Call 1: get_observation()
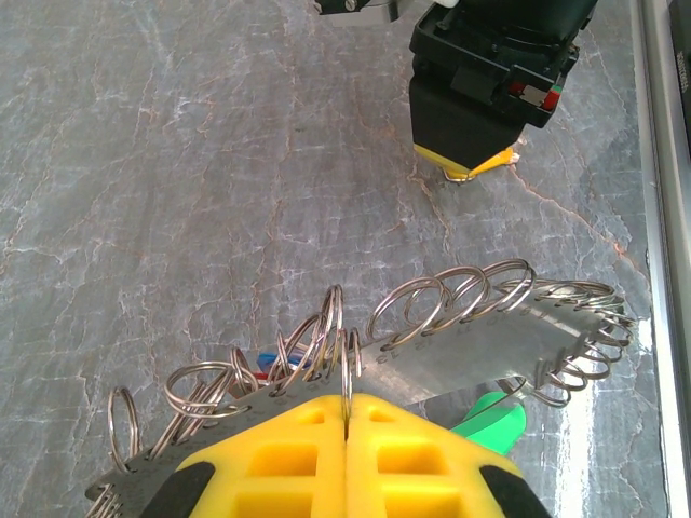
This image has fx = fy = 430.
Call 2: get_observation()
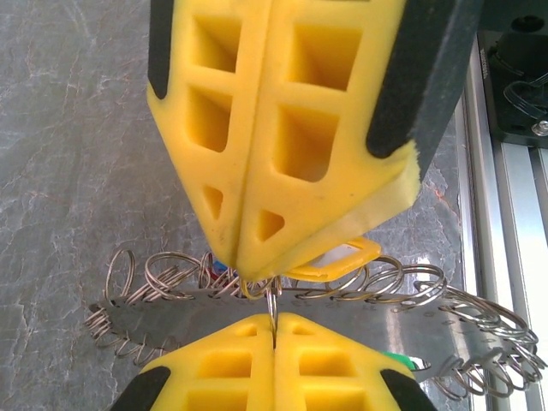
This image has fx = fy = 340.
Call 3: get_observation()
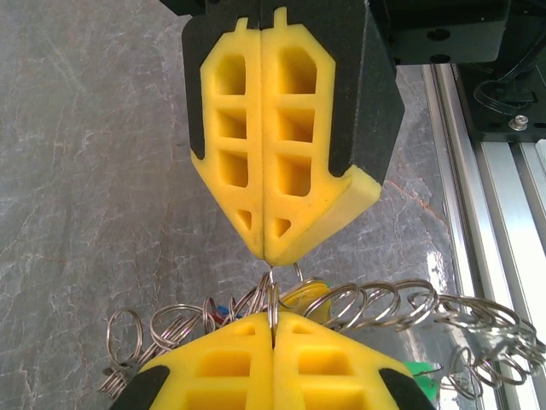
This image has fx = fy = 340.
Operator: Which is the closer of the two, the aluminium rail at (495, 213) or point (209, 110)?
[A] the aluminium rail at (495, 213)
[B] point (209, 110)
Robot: [B]
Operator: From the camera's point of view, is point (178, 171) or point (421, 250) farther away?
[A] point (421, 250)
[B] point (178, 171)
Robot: [B]
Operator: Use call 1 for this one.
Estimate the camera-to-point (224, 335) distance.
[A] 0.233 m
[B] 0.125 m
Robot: [A]
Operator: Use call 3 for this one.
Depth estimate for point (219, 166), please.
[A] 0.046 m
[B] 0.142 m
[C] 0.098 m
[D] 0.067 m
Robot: [C]
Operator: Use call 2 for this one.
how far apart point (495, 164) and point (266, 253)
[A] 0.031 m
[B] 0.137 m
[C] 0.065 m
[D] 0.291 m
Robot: [D]
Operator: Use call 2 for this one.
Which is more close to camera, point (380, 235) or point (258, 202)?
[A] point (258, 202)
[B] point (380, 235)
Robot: [A]
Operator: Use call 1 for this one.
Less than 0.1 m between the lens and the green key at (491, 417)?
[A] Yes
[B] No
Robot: [B]
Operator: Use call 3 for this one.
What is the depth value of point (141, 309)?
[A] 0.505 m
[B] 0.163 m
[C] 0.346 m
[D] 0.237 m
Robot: [D]
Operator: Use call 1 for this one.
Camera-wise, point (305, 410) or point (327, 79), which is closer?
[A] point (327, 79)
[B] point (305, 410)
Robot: [B]
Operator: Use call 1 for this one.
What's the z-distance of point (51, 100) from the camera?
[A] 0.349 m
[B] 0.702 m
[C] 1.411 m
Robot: [A]
